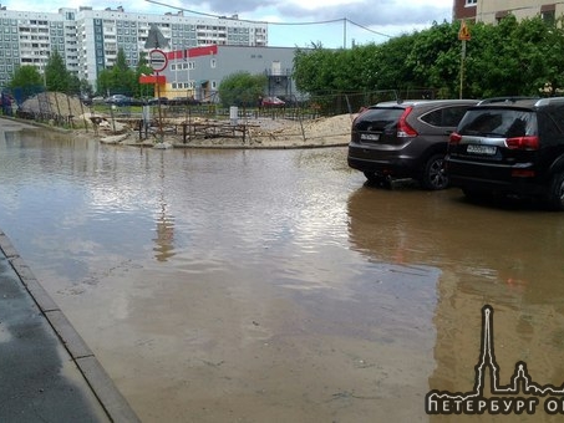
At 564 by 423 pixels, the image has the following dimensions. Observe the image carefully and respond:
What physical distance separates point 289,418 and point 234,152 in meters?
17.1

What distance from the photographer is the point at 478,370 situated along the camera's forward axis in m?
4.54

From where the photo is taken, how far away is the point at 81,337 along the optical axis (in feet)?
16.7

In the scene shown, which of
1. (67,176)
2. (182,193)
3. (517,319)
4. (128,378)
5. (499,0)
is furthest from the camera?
(499,0)

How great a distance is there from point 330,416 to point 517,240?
5249mm

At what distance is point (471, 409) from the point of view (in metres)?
4.07

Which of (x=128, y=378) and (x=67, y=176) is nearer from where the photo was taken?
(x=128, y=378)

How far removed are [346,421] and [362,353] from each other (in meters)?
1.02

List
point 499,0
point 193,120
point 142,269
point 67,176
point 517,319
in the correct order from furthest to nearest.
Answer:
point 499,0 → point 193,120 → point 67,176 → point 142,269 → point 517,319

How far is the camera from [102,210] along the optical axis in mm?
10366

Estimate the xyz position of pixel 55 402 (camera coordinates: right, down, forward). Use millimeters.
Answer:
(-1355, 1143, 3936)

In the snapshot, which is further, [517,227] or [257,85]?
[257,85]

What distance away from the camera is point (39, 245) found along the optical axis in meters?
8.06

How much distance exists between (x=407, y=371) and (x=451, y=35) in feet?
88.2

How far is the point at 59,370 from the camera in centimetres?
439

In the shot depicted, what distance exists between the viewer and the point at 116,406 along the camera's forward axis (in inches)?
154

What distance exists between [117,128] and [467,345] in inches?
1046

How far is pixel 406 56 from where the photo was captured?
3163 centimetres

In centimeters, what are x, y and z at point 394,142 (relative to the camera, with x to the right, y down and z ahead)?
(199, -123, 1189)

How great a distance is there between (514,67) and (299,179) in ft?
46.9

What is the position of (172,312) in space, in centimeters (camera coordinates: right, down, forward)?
(-94, 87, 568)

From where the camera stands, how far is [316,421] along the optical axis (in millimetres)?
3839

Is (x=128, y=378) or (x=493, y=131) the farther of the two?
(x=493, y=131)
